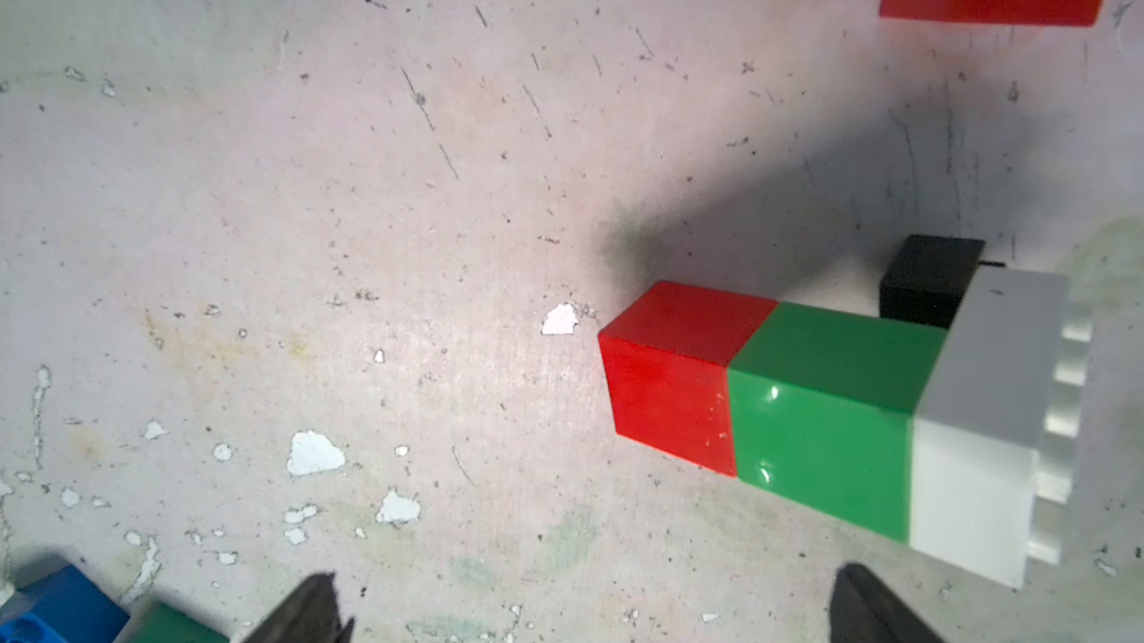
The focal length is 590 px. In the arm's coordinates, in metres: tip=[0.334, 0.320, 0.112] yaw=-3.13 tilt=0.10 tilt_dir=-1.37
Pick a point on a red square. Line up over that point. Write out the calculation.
Red square: at (671, 342)
Where the gripper would land: (582, 310)
Error right in the picture ≈ 0.021 m
Error up in the picture ≈ 0.015 m (measured parallel to the ground, though from here the point appears below the landing spot)
Picture right, in the arm's axes = (cos(yaw), sin(yaw)) = (cos(-3.13), sin(-3.13)) = (-1.000, -0.012)
Picture up, in the arm's axes = (-sin(yaw), cos(yaw)) = (0.012, -1.000)
Move = error right × picture right + error up × picture up = 0.021 × (-1.000, -0.012) + 0.015 × (0.012, -1.000) = (-0.021, -0.015) m
Goal = tip + move = (0.334, 0.320) + (-0.021, -0.015) = (0.313, 0.305) m
Length of the move = √((-0.021)² + (-0.015)²) = 0.026 m
Lined up to begin with (within 0.02 m)? 0.026 ≥ 0.02, so no
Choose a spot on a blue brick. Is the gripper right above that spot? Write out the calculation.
Blue brick: at (55, 626)
Where the gripper would land: (582, 310)
Error right in the picture ≈ -0.193 m
Error up in the picture ≈ -0.115 m
Picture right, in the arm's axes = (cos(yaw), sin(yaw)) = (cos(-3.13), sin(-3.13)) = (-1.000, -0.012)
Picture up, in the arm's axes = (-sin(yaw), cos(yaw)) = (0.012, -1.000)
Move = error right × picture right + error up × picture up = -0.193 × (-1.000, -0.012) + (-0.115) × (0.012, -1.000) = (0.192, 0.117) m
Goal = tip + move = (0.334, 0.320) + (0.192, 0.117) = (0.526, 0.437) m
Length of the move = √(0.192² + 0.117²) = 0.225 m
Lined up (within 0.02 m)? 0.225 ≥ 0.02, so no
